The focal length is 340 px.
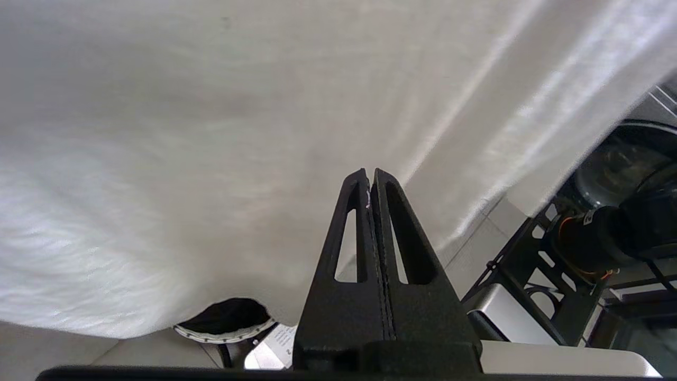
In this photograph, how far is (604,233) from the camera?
17.41 inches

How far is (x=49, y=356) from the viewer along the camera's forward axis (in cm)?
92.8

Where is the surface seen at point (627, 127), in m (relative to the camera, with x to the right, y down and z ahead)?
(0.877, -0.206, 1.045)

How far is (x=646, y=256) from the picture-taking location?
1.338 ft

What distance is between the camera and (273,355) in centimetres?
86.4

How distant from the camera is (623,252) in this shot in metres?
0.43

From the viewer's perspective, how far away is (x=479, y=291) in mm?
457

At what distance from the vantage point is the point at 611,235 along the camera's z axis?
0.44 metres

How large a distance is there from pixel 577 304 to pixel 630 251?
10.6cm

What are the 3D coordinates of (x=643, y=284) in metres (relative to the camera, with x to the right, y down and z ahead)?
(1.160, 0.339, 1.311)

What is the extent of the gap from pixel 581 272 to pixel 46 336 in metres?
1.26

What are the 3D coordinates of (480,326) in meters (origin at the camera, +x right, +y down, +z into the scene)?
(0.170, 0.157, 0.415)

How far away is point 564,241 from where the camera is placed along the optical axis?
49.7 centimetres

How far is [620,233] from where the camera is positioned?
1.426 ft
